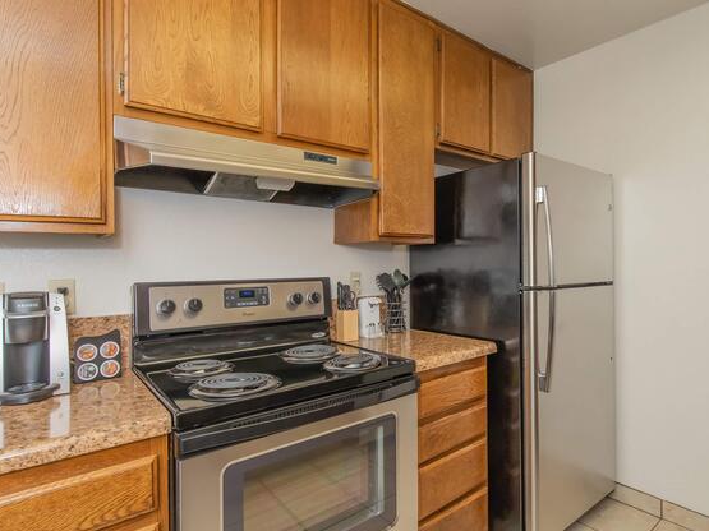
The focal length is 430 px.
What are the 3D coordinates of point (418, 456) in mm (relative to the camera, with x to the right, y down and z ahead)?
(231, 688, 1546)

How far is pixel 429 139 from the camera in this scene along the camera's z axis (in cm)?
196

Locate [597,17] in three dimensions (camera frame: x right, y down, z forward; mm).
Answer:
(1158, -1184, 2020)

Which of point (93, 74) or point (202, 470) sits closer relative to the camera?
point (202, 470)

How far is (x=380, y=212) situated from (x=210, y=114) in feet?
2.44

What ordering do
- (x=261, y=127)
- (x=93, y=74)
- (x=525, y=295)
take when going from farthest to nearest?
(x=525, y=295), (x=261, y=127), (x=93, y=74)

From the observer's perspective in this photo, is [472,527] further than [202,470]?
Yes

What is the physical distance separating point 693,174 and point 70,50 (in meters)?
2.47

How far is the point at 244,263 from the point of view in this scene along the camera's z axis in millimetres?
1767

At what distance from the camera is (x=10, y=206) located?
1.10 m

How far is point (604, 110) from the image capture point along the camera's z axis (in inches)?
89.3

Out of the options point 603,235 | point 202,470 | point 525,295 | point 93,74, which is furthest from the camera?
point 603,235

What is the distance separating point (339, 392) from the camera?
128 cm

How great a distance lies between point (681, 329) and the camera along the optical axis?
199 centimetres

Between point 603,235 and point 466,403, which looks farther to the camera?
point 603,235

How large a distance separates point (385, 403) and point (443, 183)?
3.90 feet

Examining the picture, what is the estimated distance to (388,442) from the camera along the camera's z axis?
140 cm

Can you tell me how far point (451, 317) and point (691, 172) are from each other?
1302 millimetres

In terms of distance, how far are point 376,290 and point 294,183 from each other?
0.80 m

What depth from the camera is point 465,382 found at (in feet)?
5.65

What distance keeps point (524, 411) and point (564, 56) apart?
6.42 ft

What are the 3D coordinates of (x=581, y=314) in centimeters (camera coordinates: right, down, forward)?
(105, 23, 197)

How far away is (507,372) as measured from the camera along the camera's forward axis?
6.01 ft
